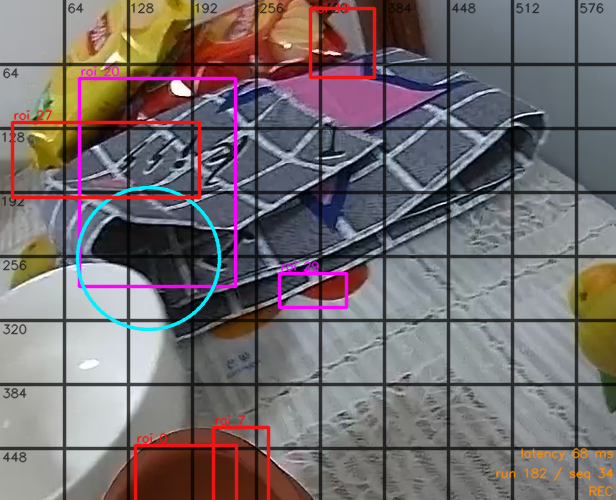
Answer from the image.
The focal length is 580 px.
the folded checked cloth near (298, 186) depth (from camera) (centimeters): 28.8
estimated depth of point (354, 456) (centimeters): 20.0
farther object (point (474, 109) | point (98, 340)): point (474, 109)
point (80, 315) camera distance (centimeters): 23.8
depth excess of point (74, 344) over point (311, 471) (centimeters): 4.1
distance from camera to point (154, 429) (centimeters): 17.5
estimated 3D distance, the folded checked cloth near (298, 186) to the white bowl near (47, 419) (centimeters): 16.6
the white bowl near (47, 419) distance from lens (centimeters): 24.2
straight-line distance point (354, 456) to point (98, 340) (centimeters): 12.1
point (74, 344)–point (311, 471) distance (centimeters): 12.2
